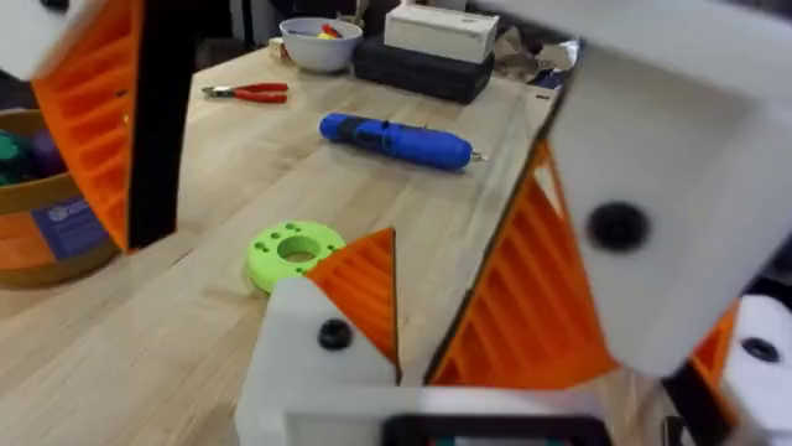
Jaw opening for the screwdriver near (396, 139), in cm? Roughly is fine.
4 cm
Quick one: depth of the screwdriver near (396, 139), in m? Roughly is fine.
0.58 m
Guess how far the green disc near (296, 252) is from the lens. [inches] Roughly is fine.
17 in
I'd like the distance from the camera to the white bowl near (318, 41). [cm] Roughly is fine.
79 cm
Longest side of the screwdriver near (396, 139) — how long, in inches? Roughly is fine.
8 in
